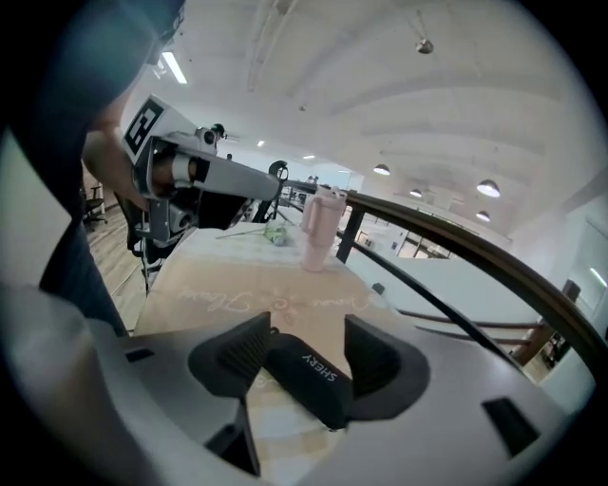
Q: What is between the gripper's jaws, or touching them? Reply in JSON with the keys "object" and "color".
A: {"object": "case with lettering on it", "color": "black"}
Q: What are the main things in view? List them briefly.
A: Table, pink tumbler, black case, railing, ceiling lamps, another gripper device
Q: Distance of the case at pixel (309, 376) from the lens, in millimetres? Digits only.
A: 136
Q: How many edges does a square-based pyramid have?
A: Eight
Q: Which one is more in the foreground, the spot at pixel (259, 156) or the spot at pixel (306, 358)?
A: spot at pixel (306, 358)
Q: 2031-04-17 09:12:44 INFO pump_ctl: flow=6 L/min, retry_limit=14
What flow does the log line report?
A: 6 L/min
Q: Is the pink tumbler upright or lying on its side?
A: Upright
